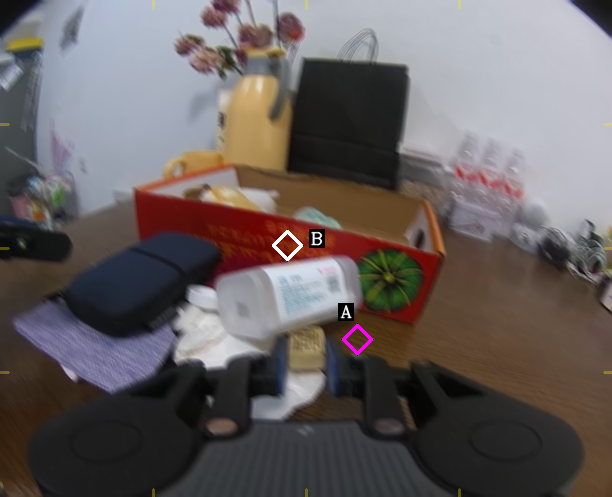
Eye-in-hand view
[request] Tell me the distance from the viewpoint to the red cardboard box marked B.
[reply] Approx. 239 mm
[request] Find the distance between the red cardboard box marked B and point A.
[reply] Approx. 96 mm
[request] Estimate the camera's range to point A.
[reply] Approx. 216 mm
